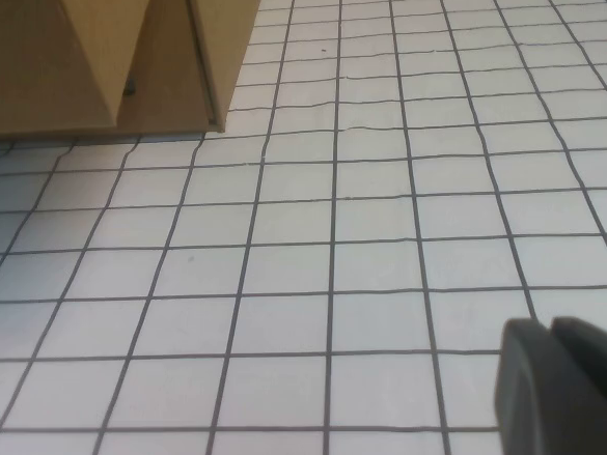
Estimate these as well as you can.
Q: What depth would a depth sensor at the camera report for the white gridded table at (x=375, y=248) (cm)? Tell me briefly.
A: That's 34.1 centimeters.
Q: how much deeper in the frame is the spot at pixel (x=373, y=141) than the brown cardboard shoe box at (x=106, y=61)
Report lengths in cm. Tell me briefly.
A: Close to 18.2 centimeters.
Q: What's the z-distance of the spot at pixel (x=35, y=214) from the camera (cm)? Tell me briefly.
A: It's about 39.8 centimeters away.
Q: What depth does the camera see the spot at pixel (x=164, y=249) at (cm)? Tell me briefly.
A: Approximately 35.9 centimeters.
